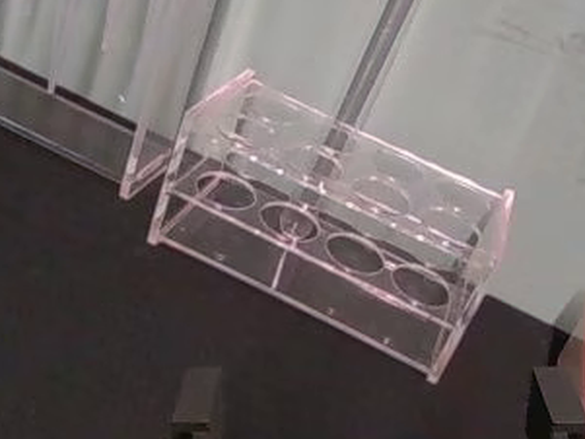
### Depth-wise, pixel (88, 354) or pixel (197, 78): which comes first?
Pixel (88, 354).

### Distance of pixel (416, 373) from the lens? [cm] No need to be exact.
36 cm.

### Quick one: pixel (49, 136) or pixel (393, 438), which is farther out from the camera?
Pixel (49, 136).

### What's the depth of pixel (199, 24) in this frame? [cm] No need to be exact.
42 cm.

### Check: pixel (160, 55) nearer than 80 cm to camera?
Yes.

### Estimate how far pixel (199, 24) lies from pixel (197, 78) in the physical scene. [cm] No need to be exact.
3 cm.

